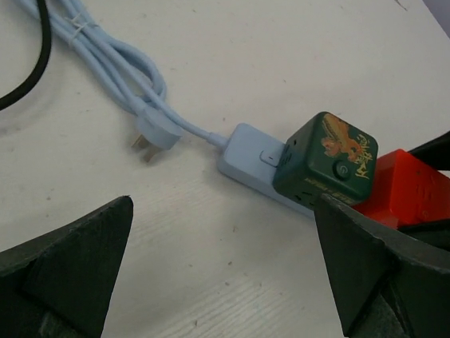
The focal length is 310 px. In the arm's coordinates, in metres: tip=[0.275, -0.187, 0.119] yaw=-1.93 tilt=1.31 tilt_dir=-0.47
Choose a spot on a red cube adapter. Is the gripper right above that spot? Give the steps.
Red cube adapter: at (410, 194)
Going straight down, the gripper lands at: (174, 238)
Error right in the image: about 0.150 m
Error up in the image: about 0.025 m
Image right, in the arm's axes = (cos(yaw), sin(yaw)) = (cos(-1.93), sin(-1.93)) = (-0.352, -0.936)
Image up, in the arm's axes = (-sin(yaw), cos(yaw)) = (0.936, -0.352)
Move = error right * image right + error up * image up = 0.150 * (-0.352, -0.936) + 0.025 * (0.936, -0.352) = (-0.029, -0.149) m
New position = tip + move = (0.275, -0.187) + (-0.029, -0.149) = (0.246, -0.336) m
Length of the move = sqrt((-0.029)^2 + (-0.149)^2) = 0.152 m
Lined up (within 0.02 m)? 0.152 >= 0.02, so no
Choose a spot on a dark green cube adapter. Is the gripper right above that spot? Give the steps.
Dark green cube adapter: at (329, 157)
Going straight down, the gripper lands at: (174, 238)
Error right in the image: about 0.083 m
Error up in the image: about 0.045 m
Image right, in the arm's axes = (cos(yaw), sin(yaw)) = (cos(-1.93), sin(-1.93)) = (-0.352, -0.936)
Image up, in the arm's axes = (-sin(yaw), cos(yaw)) = (0.936, -0.352)
Move = error right * image right + error up * image up = 0.083 * (-0.352, -0.936) + 0.045 * (0.936, -0.352) = (0.013, -0.094) m
New position = tip + move = (0.275, -0.187) + (0.013, -0.094) = (0.288, -0.281) m
Length of the move = sqrt(0.013^2 + (-0.094)^2) = 0.095 m
Lined up (within 0.02 m)? 0.095 >= 0.02, so no
